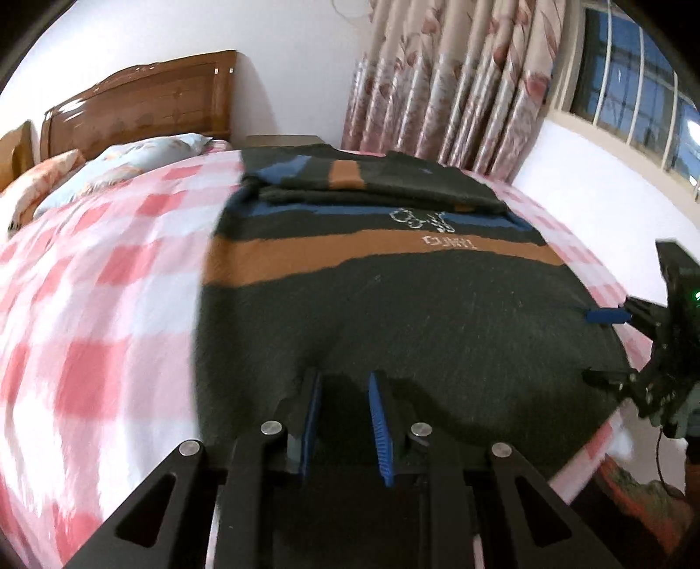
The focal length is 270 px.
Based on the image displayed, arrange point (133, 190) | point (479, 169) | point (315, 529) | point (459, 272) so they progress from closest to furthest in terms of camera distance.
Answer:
point (315, 529) → point (459, 272) → point (133, 190) → point (479, 169)

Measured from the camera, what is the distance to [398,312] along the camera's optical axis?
6.73 inches

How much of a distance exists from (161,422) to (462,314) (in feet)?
0.644

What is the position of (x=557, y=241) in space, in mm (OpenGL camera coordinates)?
(408, 122, -385)

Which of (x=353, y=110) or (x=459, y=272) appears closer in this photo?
(x=459, y=272)

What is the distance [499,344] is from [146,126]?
1.898 meters

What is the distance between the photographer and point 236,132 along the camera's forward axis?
1.377m

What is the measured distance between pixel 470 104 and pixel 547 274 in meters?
0.626

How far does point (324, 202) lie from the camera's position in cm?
25.9

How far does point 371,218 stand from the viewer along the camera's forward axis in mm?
256

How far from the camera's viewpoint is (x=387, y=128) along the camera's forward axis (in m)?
1.071

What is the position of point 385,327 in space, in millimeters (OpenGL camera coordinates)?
(24, -13, -161)

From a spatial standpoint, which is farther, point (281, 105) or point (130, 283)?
point (281, 105)

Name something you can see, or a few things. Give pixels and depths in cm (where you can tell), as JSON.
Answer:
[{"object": "sweater", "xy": [394, 315], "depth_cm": 16.8}, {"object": "pink-checked bedsheet", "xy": [96, 307]}]

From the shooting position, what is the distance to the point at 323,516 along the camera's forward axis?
0.085 m

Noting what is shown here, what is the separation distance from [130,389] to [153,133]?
69.68 inches

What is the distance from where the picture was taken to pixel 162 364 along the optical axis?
120mm

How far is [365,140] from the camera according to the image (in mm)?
1267
